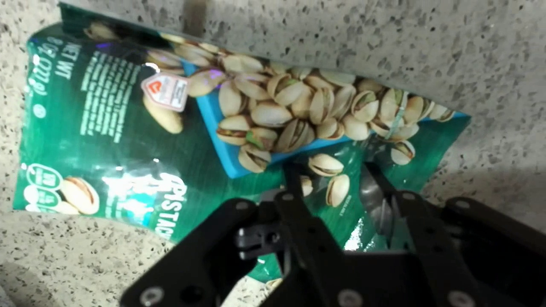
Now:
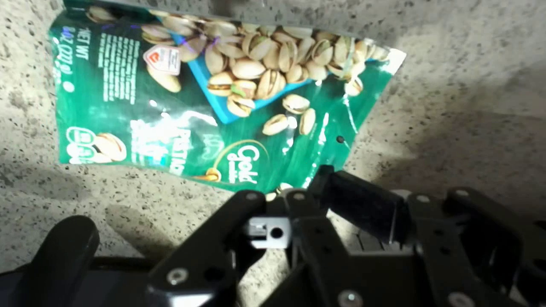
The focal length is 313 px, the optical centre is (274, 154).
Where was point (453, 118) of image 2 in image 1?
hidden
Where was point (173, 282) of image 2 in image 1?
on the gripper
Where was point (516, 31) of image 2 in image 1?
[510, 149]
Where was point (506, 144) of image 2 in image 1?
hidden
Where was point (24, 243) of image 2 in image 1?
out of view
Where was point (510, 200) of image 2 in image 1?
out of view
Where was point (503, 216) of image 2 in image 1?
on the gripper
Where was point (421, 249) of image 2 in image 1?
on the gripper
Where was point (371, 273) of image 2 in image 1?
on the gripper
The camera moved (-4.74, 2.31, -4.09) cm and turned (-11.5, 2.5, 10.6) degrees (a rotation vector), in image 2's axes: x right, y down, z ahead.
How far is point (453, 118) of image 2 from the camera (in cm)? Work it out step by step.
In image 1: hidden, so can't triangulate
Depth by eye ≈ 24.4 cm
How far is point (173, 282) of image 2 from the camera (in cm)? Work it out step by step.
In image 1: it moves with the camera, so can't triangulate
Depth by eye ≈ 8.3 cm
